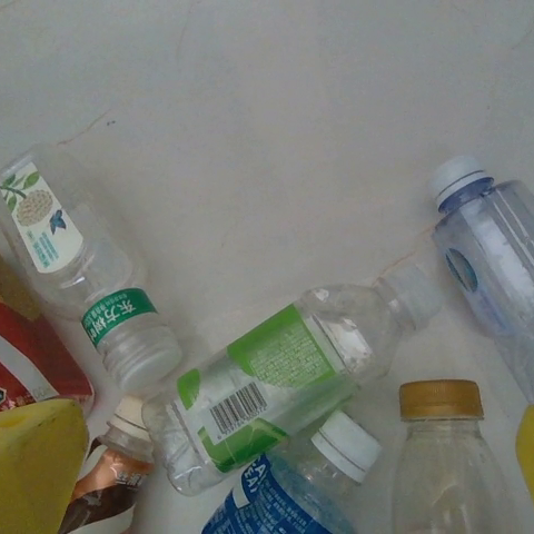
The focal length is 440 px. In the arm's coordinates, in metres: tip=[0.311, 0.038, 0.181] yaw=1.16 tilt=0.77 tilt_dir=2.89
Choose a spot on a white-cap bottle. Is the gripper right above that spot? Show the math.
White-cap bottle: at (293, 488)
Going straight down, the gripper lands at: (339, 410)
Gap right in the picture ~ -0.021 m
Gap up in the picture ~ -0.033 m
Picture right, in the arm's axes = (cos(yaw), sin(yaw)) = (cos(1.16), sin(1.16)) = (0.399, 0.917)
Picture up, in the arm's axes = (-sin(yaw), cos(yaw)) = (-0.917, 0.399)
Move = gap right * picture right + gap up * picture up = -0.021 * (0.399, 0.917) + (-0.033) * (-0.917, 0.399) = (0.022, -0.032) m
Goal = tip + move = (0.311, 0.038) + (0.022, -0.032) = (0.333, 0.006) m
Length of the move = sqrt(0.022**2 + (-0.032)**2) = 0.039 m
Lined up (within 0.02 m)? 0.039 >= 0.02, so no
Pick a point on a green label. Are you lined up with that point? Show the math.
Green label: at (122, 305)
Going straight down, the gripper lands at: (339, 410)
Gap right in the picture ~ -0.120 m
Gap up in the picture ~ 0.055 m
Picture right, in the arm's axes = (cos(yaw), sin(yaw)) = (cos(1.16), sin(1.16)) = (0.399, 0.917)
Picture up, in the arm's axes = (-sin(yaw), cos(yaw)) = (-0.917, 0.399)
Move = gap right * picture right + gap up * picture up = -0.120 * (0.399, 0.917) + 0.055 * (-0.917, 0.399) = (-0.098, -0.088) m
Goal = tip + move = (0.311, 0.038) + (-0.098, -0.088) = (0.213, -0.050) m
Length of the move = sqrt((-0.098)**2 + (-0.088)**2) = 0.132 m
Lined up (within 0.02 m)? 0.132 >= 0.02, so no
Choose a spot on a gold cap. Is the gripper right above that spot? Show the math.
Gold cap: at (428, 399)
Going straight down, the gripper lands at: (339, 410)
Gap right in the picture ~ 0.042 m
Gap up in the picture ~ 0.005 m
Picture right, in the arm's axes = (cos(yaw), sin(yaw)) = (cos(1.16), sin(1.16)) = (0.399, 0.917)
Picture up, in the arm's axes = (-sin(yaw), cos(yaw)) = (-0.917, 0.399)
Move = gap right * picture right + gap up * picture up = 0.042 * (0.399, 0.917) + 0.005 * (-0.917, 0.399) = (0.012, 0.041) m
Goal = tip + move = (0.311, 0.038) + (0.012, 0.041) = (0.323, 0.079) m
Length of the move = sqrt(0.012**2 + 0.041**2) = 0.043 m
Lined up (within 0.02 m)? 0.043 >= 0.02, so no
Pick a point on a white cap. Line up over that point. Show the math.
White cap: at (347, 445)
Going straight down, the gripper lands at: (339, 410)
Gap right in the picture ~ 0.004 m
Gap up in the picture ~ -0.016 m
Picture right, in the arm's axes = (cos(yaw), sin(yaw)) = (cos(1.16), sin(1.16)) = (0.399, 0.917)
Picture up, in the arm's axes = (-sin(yaw), cos(yaw)) = (-0.917, 0.399)
Move = gap right * picture right + gap up * picture up = 0.004 * (0.399, 0.917) + (-0.016) * (-0.917, 0.399) = (0.016, -0.003) m
Goal = tip + move = (0.311, 0.038) + (0.016, -0.003) = (0.327, 0.035) m
Length of the move = sqrt(0.016**2 + (-0.003)**2) = 0.016 m
Lined up before moving (within 0.02 m)? 0.016 < 0.02, so yes
